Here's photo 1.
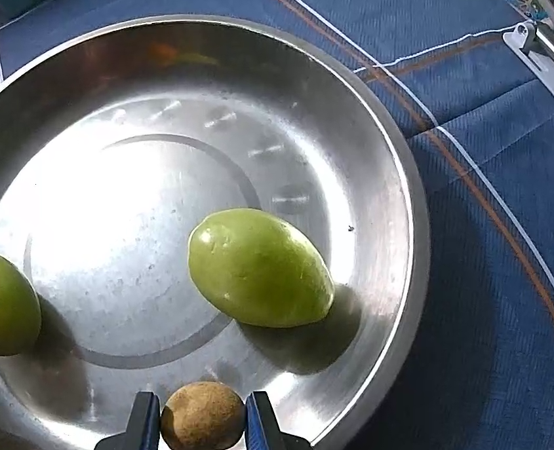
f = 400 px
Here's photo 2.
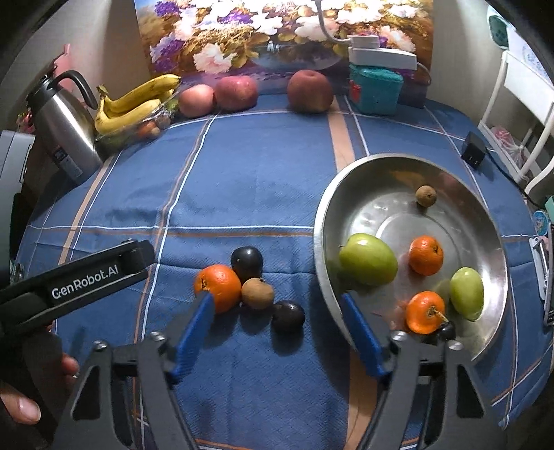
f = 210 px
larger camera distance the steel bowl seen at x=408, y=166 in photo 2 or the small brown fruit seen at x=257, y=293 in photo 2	The steel bowl.
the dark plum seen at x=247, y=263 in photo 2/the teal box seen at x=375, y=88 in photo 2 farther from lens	The teal box.
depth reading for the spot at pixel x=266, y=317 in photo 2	0.168 m.
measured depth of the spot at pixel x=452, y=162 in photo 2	0.236 m.
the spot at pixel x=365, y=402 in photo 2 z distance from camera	0.123 m.
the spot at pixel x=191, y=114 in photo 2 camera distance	0.319 m.
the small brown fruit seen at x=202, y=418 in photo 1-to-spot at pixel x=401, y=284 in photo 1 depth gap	0.030 m.
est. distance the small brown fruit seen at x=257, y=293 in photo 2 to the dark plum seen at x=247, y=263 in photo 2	0.027 m.
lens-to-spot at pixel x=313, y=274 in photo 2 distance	0.179 m.
